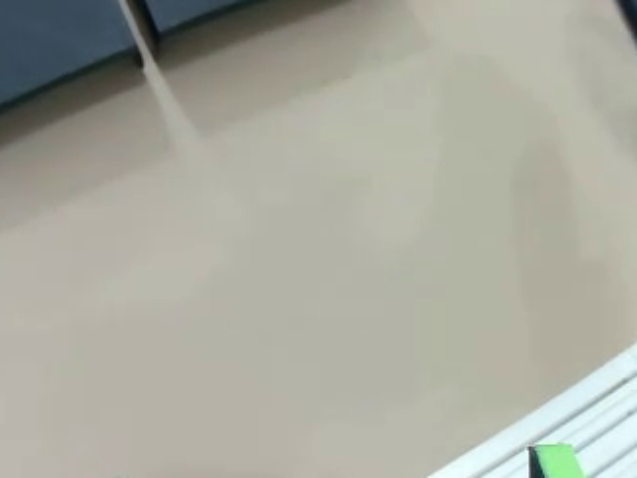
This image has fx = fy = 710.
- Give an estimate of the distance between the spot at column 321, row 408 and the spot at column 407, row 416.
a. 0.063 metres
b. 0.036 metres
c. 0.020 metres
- a. 0.063 metres
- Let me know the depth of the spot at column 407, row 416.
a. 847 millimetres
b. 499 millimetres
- b. 499 millimetres
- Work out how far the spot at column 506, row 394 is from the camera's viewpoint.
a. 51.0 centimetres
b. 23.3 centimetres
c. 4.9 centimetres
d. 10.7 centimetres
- a. 51.0 centimetres
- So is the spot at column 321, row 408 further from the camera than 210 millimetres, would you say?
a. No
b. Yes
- b. Yes
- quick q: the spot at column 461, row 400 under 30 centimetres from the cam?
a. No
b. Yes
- a. No
